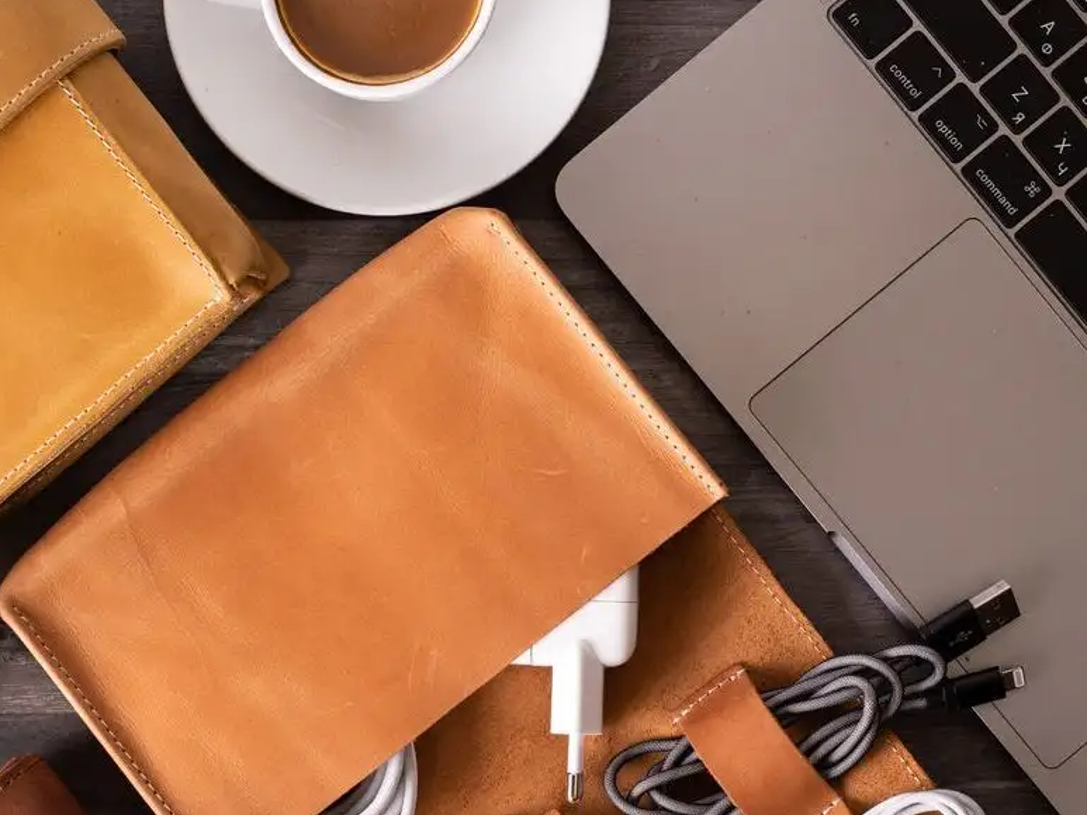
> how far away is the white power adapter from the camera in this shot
approximately 59.1 cm
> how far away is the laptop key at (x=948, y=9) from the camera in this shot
approximately 58.1 cm
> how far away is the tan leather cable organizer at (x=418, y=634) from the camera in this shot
approximately 57.3 cm
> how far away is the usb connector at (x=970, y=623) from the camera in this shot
approximately 58.6 cm
